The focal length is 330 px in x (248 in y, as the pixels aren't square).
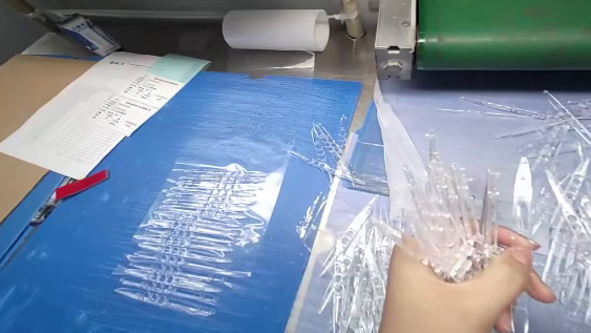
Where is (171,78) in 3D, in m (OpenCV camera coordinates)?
(-0.224, -0.209, 0.582)

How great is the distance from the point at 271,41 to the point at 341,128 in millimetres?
223

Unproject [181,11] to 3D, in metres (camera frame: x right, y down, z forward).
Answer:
(-0.228, -0.396, 0.583)

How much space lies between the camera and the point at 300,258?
0.413m

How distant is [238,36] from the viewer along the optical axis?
0.504 meters

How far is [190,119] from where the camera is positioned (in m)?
0.535

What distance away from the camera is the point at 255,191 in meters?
0.457

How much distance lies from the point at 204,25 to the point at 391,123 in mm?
451

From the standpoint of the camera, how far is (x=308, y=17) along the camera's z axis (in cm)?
45.4

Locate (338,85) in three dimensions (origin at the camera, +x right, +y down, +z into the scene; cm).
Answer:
(6.5, -16.1, 48.1)

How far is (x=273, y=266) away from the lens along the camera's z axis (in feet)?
1.377

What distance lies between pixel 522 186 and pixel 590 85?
338 mm

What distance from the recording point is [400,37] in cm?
31.0

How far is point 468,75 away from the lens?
42.0 cm

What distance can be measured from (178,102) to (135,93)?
9.5 cm

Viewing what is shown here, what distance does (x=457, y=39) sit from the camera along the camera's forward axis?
0.299 meters
